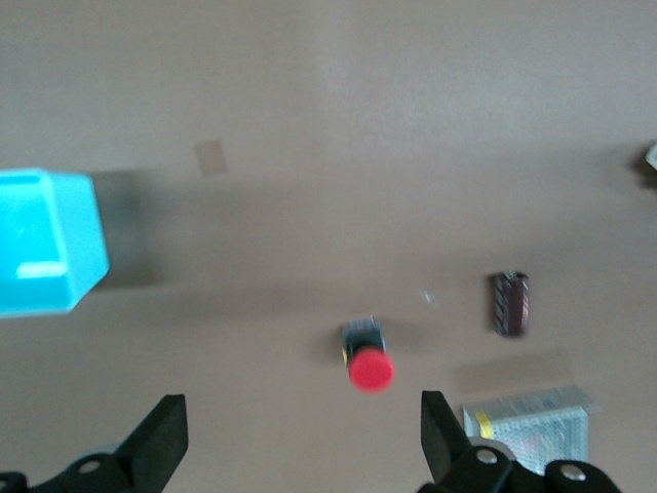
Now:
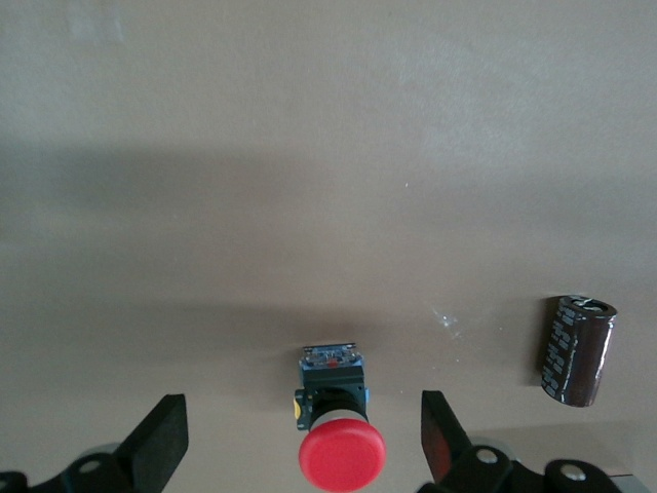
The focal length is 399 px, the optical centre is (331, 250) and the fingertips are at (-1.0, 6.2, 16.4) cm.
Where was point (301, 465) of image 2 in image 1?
[350, 378]
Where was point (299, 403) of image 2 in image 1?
[345, 350]
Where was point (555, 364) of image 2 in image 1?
[499, 315]
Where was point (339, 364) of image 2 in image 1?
[366, 330]
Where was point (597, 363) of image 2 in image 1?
[522, 312]
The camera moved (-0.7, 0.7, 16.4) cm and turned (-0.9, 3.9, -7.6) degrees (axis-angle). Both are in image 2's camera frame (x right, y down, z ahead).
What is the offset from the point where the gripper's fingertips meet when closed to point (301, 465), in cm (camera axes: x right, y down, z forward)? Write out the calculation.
Same point in image 1: (350, 378)
Lens distortion: small
With the camera's turn undone = (350, 378) rotated by (0.9, -3.9, 7.6) degrees = (306, 371)
Parallax in y = 371 − 465 = -94 px
Pixels from centre = 371 − 250 = 121 px
Depth = (focal length × move down − pixels from centre × move ahead) ÷ parallax = (399 × 0.7 − 121 × 16.4) ÷ (-94) = (279.3 − 1984.4) ÷ (-94) = -1705.1 ÷ (-94) = 18.1 cm
Right of the camera = (x − centre x) × depth ÷ focal length = (301 − 331) × 18.1 ÷ 399 = -1.4 cm
Down from the camera = (y − centre y) × depth ÷ focal length = (465 − 250) × 18.1 ÷ 399 = 9.8 cm
From the fingertips = (right, down, depth) − fingertips = (-1.4, 9.8, 18.1) − (-1.0, 6.2, 16.4) = (-0.4, 3.6, 1.7) cm
Between the fingers? no
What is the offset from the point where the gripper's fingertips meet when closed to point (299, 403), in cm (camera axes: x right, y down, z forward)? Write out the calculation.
Same point in image 1: (345, 350)
Lens distortion: small
With the camera's turn undone = (345, 350) rotated by (0.9, -3.9, 7.6) degrees = (305, 343)
Parallax in y = 343 − 403 = -60 px
Pixels from centre = 343 − 250 = 93 px
Depth = (focal length × move down − pixels from centre × move ahead) ÷ parallax = (399 × 0.7 − 93 × 16.4) ÷ (-60) = (279.3 − 1525.2) ÷ (-60) = -1245.9 ÷ (-60) = 20.8 cm
Right of the camera = (x − centre x) × depth ÷ focal length = (299 − 331) × 20.8 ÷ 399 = -1.7 cm
Down from the camera = (y − centre y) × depth ÷ focal length = (403 − 250) × 20.8 ÷ 399 = 8.0 cm
From the fingertips = (right, down, depth) − fingertips = (-1.7, 8.0, 20.8) − (-1.0, 6.2, 16.4) = (-0.7, 1.8, 4.4) cm
Between the fingers? no
